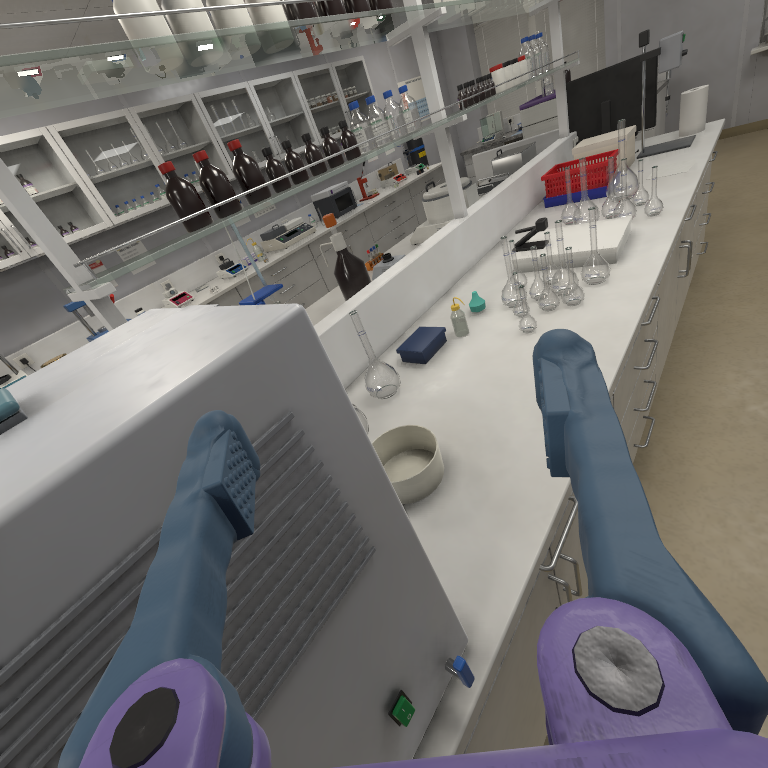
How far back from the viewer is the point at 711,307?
2.159m

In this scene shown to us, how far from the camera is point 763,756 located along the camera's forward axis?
0.031m

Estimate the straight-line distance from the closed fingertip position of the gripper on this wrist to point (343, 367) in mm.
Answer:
1052

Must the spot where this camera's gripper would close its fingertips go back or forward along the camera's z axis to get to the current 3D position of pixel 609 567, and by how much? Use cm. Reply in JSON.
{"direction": "back", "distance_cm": 7.7}

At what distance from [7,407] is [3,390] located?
5.5 centimetres

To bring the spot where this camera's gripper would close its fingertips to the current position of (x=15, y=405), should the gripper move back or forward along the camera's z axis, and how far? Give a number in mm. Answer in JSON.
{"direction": "forward", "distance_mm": 115}

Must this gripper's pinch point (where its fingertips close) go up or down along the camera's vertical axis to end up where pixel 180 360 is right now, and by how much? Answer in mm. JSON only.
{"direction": "up", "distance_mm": 22}

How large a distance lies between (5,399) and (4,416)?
0.050ft

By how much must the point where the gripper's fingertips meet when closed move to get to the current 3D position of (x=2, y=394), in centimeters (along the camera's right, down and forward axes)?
(-27.0, 0.0, 13.5)

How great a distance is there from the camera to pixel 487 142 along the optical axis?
17.780 feet

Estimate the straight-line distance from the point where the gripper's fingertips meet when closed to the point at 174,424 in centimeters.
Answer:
13.4

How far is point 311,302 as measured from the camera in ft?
12.044

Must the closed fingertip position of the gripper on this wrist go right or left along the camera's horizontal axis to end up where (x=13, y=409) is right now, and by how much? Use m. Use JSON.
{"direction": "left", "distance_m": 0.241}

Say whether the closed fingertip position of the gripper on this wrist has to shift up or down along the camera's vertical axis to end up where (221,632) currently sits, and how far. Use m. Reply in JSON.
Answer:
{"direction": "down", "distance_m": 0.047}

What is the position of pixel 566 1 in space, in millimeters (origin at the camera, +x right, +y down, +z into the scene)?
(2256, -4728, 4739)

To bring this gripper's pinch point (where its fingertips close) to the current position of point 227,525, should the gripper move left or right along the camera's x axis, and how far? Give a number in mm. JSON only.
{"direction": "left", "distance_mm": 44}

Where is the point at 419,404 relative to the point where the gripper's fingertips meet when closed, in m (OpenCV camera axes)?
(0.093, 0.046, 0.869)

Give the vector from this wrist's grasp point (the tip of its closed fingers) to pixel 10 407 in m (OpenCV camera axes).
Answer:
(-0.242, 0.008, 0.113)

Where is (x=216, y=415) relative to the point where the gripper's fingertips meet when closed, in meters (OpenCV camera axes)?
(-0.056, 0.003, -0.007)
